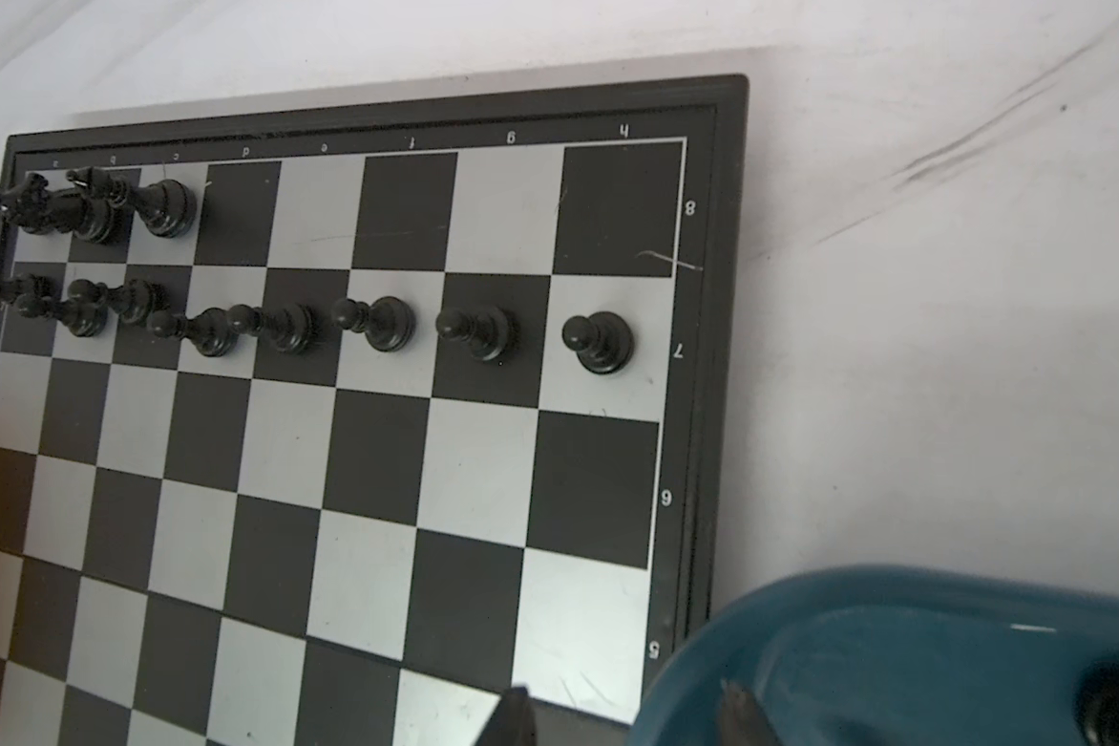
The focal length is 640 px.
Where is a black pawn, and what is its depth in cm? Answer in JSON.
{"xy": [386, 322], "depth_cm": 18.8}
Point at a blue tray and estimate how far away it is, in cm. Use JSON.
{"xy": [914, 676], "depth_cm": 15.6}
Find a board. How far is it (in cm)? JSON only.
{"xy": [271, 552], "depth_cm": 20.5}
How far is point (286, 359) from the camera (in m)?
0.211
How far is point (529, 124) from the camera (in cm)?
18.9
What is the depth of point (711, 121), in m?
0.170
